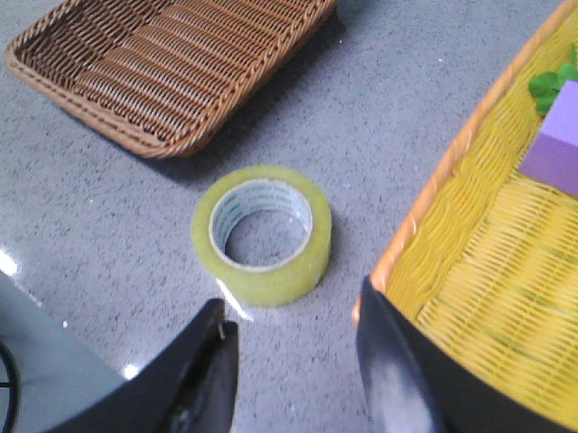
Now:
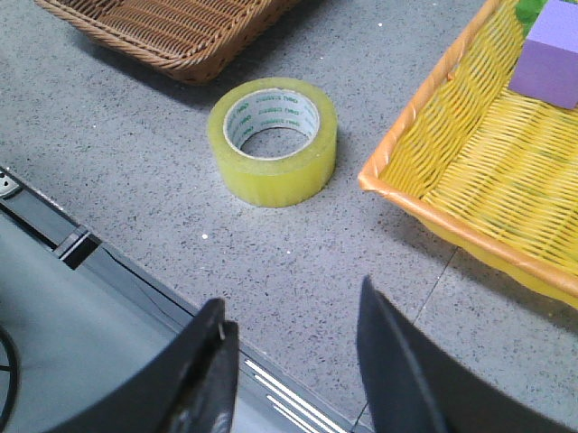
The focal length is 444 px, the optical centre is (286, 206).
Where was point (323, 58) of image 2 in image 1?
[319, 125]
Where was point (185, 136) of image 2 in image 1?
[171, 218]
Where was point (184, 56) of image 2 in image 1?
[167, 144]
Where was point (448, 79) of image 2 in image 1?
[453, 176]
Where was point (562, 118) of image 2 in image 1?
[574, 208]
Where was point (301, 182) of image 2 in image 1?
[292, 290]
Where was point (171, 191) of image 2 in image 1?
[154, 286]
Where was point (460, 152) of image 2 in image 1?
[464, 250]
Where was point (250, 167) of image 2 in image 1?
[237, 279]
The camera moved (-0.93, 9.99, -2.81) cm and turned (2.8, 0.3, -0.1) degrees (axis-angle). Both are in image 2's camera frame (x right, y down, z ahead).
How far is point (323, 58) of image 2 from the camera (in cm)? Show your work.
Match in image 1: (319, 125)
Lens distortion: small
Corrected for the turn = (319, 125) rotated by (-2.8, -0.3, 0.1) degrees = (317, 147)
Parallax in y = 147 - 58 = 89 px
Pixels from centre = 147 - 206 = -59 px
Depth = (focal length × move down - pixels from centre × move ahead) / parallax = (444 × 9.99 - (-59) × (-2.81)) / 89 = (4435.56 - 165.79) / 89 = 4269.77 / 89 = 48.0 cm
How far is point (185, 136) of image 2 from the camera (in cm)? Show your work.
Match in image 1: (171, 218)
Lens distortion: small
Corrected for the turn = (171, 218) rotated by (-2.8, -0.3, 0.1) degrees = (168, 240)
Parallax in y = 240 - 136 = 104 px
Pixels from centre = 240 - 206 = 34 px
Depth = (focal length × move down - pixels from centre × move ahead) / parallax = (444 × 9.99 - 34 × (-2.81)) / 104 = (4435.56 - (-95.54)) / 104 = 4531.1 / 104 = 43.6 cm
